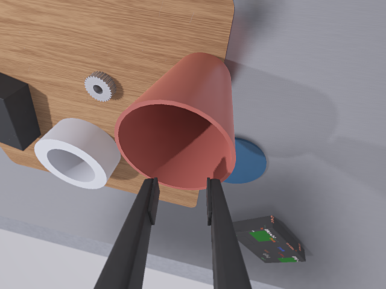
- Would you say the coaster located at <246, 163> lies more than 20 cm from where the camera is?
- Yes.
- Would you say the box located at <17, 113> lies more than 56 cm from where the camera is?
- No.
- Would you say the spot at <24, 163> lies more than 70 cm from where the camera is?
- No.
